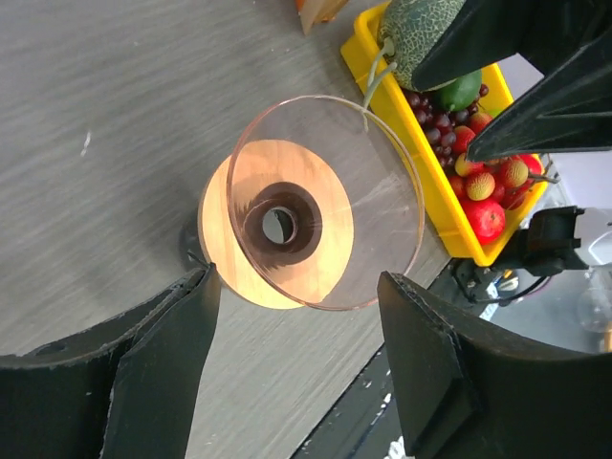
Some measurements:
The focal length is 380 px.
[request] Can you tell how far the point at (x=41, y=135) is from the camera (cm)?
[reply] About 31 cm from the camera.
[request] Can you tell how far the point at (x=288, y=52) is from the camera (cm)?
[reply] About 45 cm from the camera.
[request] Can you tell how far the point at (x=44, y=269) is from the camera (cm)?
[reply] About 30 cm from the camera.
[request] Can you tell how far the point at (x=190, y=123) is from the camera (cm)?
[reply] About 38 cm from the camera.
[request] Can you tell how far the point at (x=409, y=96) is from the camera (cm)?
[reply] About 48 cm from the camera.
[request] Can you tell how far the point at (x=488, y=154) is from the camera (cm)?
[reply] About 20 cm from the camera.
